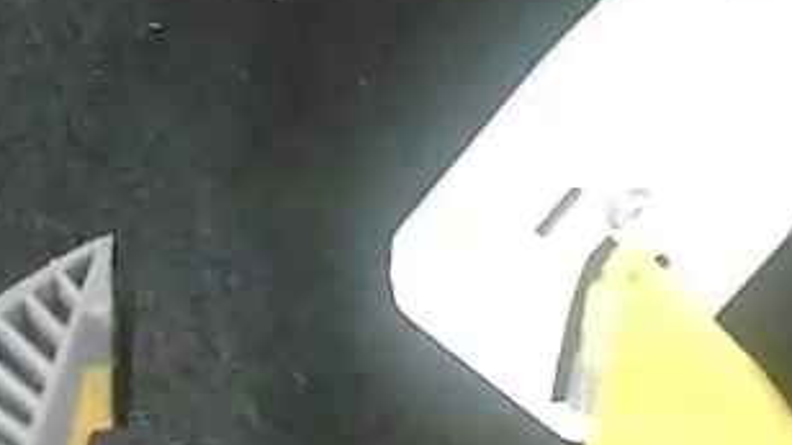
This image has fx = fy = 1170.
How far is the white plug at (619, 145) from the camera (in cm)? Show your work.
True span ≈ 3.2 cm
Opposite edges: (532, 70), (760, 266)
Span in pixels = √((760 - 532)² + (266 - 70)²) = 301 px
Depth = focal length · true span / span in pixels = 1170 · 3.2 / 301 = 12.4 cm
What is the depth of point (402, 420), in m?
0.151
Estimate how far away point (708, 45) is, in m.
0.125
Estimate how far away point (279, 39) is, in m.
0.143
